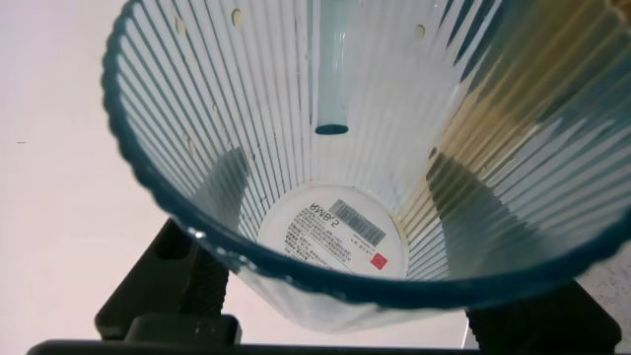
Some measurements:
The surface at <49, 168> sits 0.304 m from the camera.
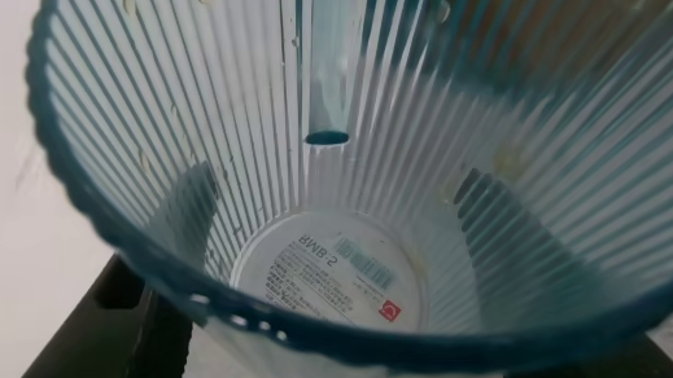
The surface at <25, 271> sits 0.378 m from the camera.
